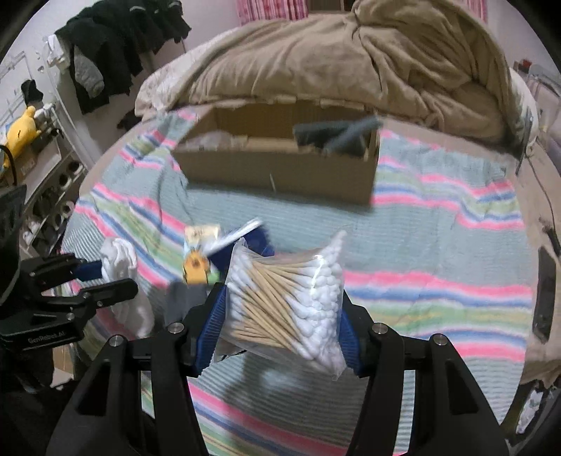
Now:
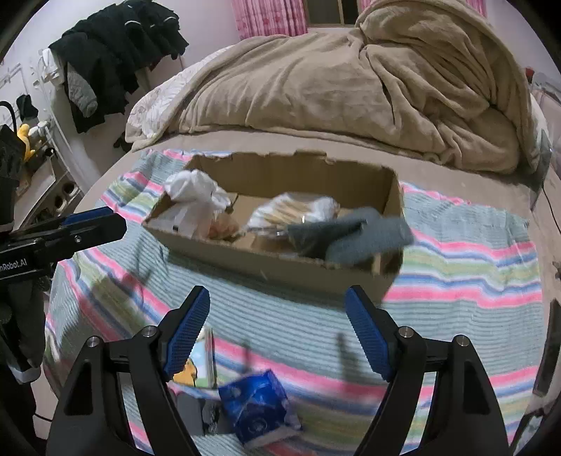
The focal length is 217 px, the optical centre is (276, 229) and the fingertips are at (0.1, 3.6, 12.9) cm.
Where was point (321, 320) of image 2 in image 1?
[319, 218]
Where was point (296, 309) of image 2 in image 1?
[299, 209]
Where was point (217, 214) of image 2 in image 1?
[234, 144]
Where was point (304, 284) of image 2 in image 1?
[305, 186]
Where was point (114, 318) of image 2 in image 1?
[132, 238]
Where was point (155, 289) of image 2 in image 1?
[174, 210]
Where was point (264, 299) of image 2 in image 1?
[272, 204]
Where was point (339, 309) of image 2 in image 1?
[334, 209]
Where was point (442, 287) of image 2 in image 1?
[423, 199]
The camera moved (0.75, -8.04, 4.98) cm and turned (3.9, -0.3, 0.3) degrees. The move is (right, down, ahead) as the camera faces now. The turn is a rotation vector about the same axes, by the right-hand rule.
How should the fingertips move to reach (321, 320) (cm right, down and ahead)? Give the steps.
Match in image 1: (319, 218)
Lens distortion: too large to triangulate
Depth ≈ 18.0 cm
Right of the camera ≈ 4.0 cm
Down from the camera ≈ 8.2 cm
From the fingertips = (right, down, depth) - fingertips = (4.0, 8.2, 18.0) - (0.1, 3.6, 12.9) = (3.9, 4.6, 5.1) cm
Would closing now pinch that exact spot? no
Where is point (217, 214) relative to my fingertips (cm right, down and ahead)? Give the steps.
Match in image 1: (234, 144)
Lens distortion: too large to triangulate
Depth ≈ 23.0 cm
Right of the camera = (x - centre x) × depth / focal length = (217 - 276) × 23.0 / 217 = -6.3 cm
Down from the camera = (y - centre y) × depth / focal length = (214 - 229) × 23.0 / 217 = -1.6 cm
From the fingertips = (right, down, depth) - fingertips = (-6.3, -1.6, 23.0) - (0.1, 3.6, 12.9) = (-6.4, -5.2, 10.1) cm
Would closing now pinch that exact spot? no
